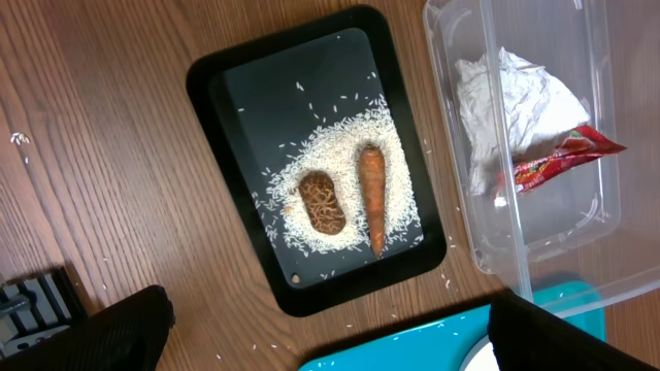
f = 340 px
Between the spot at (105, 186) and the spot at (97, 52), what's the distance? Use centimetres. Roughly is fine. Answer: About 13 cm apart.
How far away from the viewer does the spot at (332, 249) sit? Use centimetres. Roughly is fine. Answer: 38 cm from the camera.
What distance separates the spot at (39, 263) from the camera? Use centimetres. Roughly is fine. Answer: Close to 34 cm.
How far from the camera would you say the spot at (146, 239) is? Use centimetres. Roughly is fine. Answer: That's 35 cm.
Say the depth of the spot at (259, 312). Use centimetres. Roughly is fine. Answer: Estimated at 39 cm.
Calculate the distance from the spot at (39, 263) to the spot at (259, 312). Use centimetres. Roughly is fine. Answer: It's about 23 cm.
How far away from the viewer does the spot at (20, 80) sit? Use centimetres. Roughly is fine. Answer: The depth is 30 cm.
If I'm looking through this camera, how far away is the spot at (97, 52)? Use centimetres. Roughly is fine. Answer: 31 cm from the camera.
